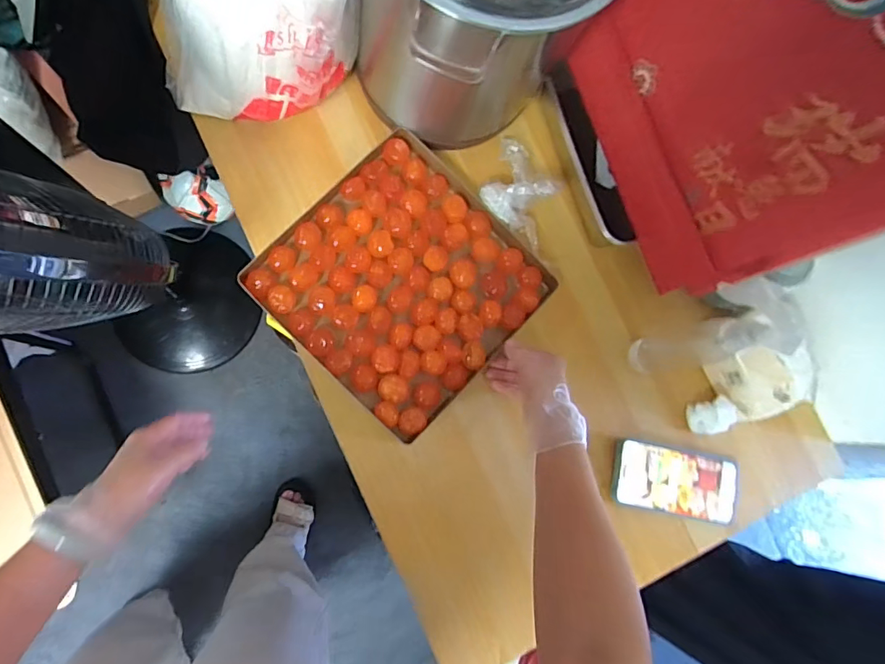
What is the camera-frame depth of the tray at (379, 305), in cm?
58.6
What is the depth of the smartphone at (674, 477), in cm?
59.0
